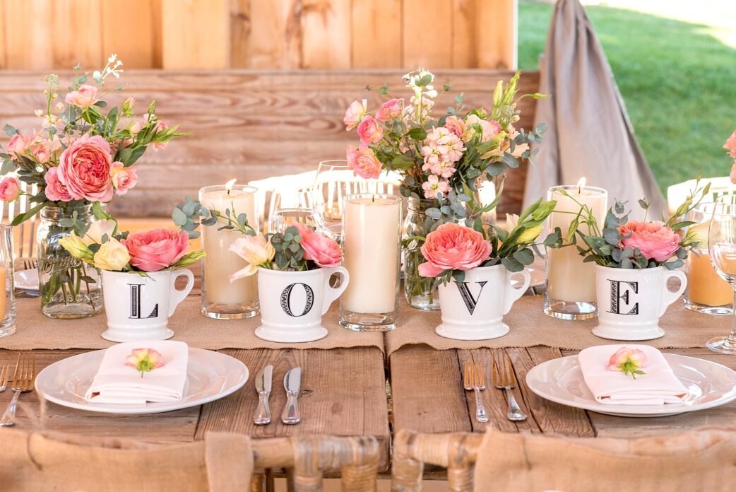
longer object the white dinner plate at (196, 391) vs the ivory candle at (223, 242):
the white dinner plate
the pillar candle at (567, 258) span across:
0.3 ft
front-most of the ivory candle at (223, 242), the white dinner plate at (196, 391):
the white dinner plate
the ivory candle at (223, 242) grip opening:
0.3 ft
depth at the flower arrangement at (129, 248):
6.2 ft
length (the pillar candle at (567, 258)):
0.6 ft
